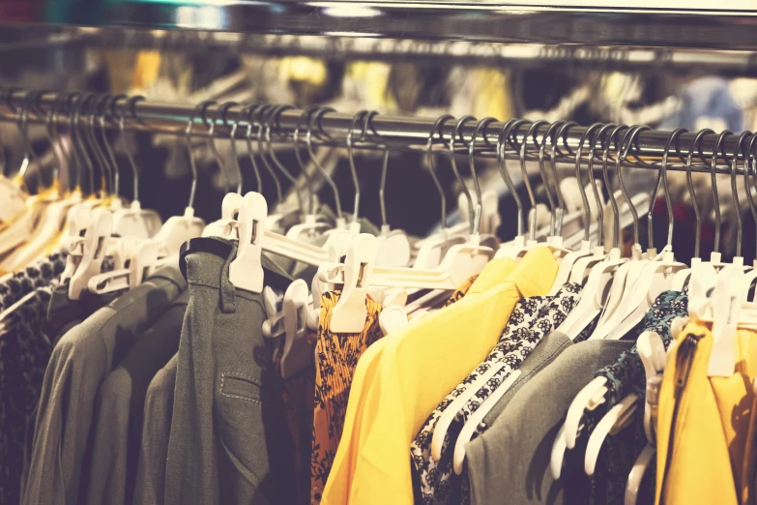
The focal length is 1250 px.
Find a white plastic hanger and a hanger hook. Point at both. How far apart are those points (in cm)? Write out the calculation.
White plastic hanger: pixel (596, 385), depth: about 97.2 cm
Hanger hook: pixel (608, 183), depth: about 117.9 cm
Difference in the image plane: about 17.5 cm
Depth difference = 117.9 - 97.2 = 20.7 cm
Total distance = sqrt(difference in the image plane^2 + depth difference^2) = sqrt(17.5^2 + 20.7^2) = 27.1 cm
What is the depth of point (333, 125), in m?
1.28
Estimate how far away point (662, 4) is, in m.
1.08
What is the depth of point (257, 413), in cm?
107.8
